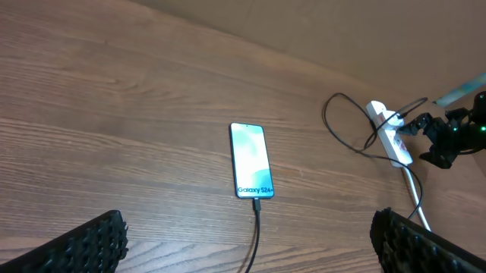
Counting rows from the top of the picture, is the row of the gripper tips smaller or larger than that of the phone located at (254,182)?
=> The row number is larger for the gripper tips.
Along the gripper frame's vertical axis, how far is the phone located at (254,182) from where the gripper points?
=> Move 205 mm down.
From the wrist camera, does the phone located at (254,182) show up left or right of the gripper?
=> I'd say right.
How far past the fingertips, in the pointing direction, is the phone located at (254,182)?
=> Around 303 mm to go.
